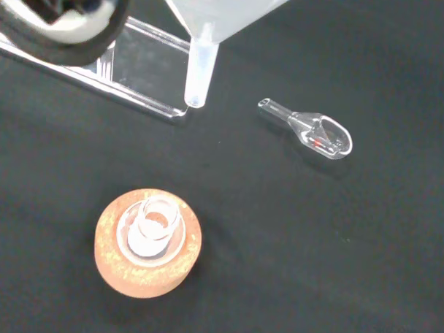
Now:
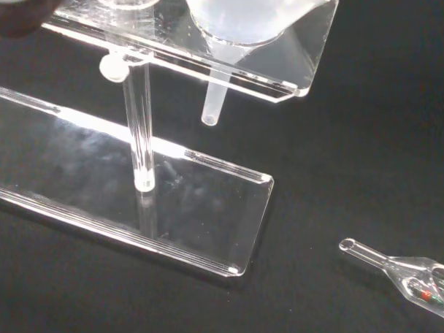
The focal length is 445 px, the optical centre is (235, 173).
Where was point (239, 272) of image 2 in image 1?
[182, 112]
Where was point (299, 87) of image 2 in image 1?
out of view
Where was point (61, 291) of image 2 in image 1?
[38, 108]
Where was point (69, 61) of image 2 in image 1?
out of view
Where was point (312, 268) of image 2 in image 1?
[237, 118]
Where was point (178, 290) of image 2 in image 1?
[133, 119]
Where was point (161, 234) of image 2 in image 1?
[119, 80]
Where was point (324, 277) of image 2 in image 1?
[245, 125]
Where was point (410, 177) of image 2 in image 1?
[316, 67]
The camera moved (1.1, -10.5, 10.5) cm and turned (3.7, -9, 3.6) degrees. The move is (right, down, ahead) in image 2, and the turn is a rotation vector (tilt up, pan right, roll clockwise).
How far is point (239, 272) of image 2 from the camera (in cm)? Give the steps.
Match in image 1: (182, 112)
Lens distortion: small
With the camera's turn undone = (182, 112) rotated by (-3.7, 9, -3.6) degrees = (249, 143)
Parallax in y = 143 - 272 = -129 px
Pixels from centre = 143 - 173 = -30 px
Depth = (focal length * move down - pixels from centre * move ahead) / parallax = (445 * (-10.5) - (-30) * 10.5) / (-129) = (-4672.5 - (-315)) / (-129) = -4357.5 / (-129) = 33.8 cm
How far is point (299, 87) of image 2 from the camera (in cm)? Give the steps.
Match in image 1: out of view, so can't triangulate
Depth: about 19.2 cm
